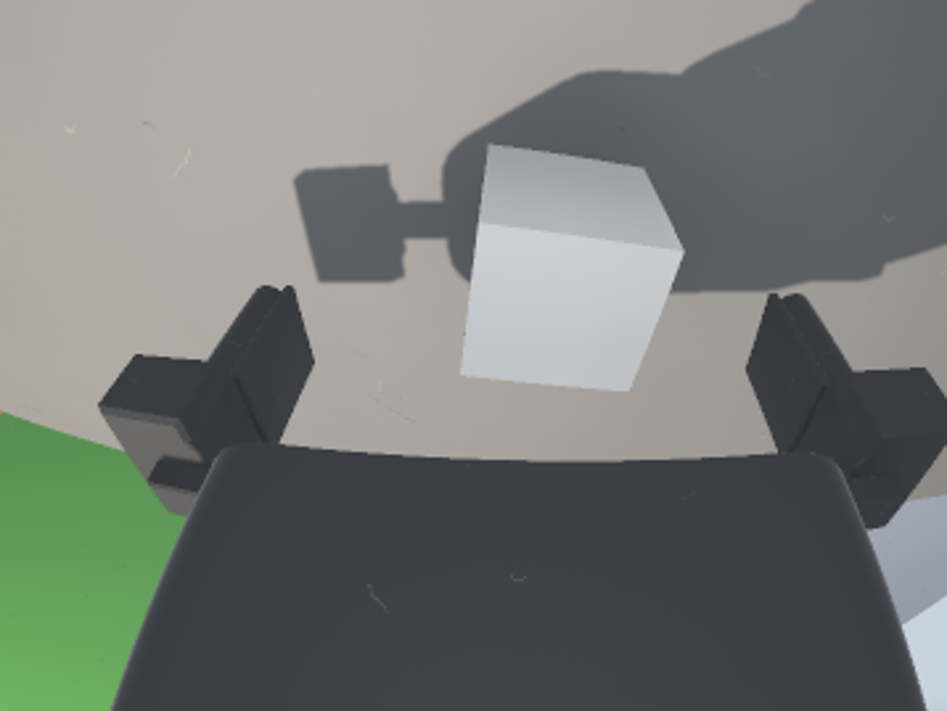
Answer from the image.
> how far to the block from the fingertips
2.2 cm
> Does the ray from the fingers go within 3 cm of the spot at pixel 464,408? Write 1 for yes and 0 for no.
0
> What's the sideways correction so the jaws line up with the spot at pixel 715,432?
6.8 cm right
> What is the forward (approach-axis) distance from the jaw tips to the spot at pixel 464,408?
3.2 cm
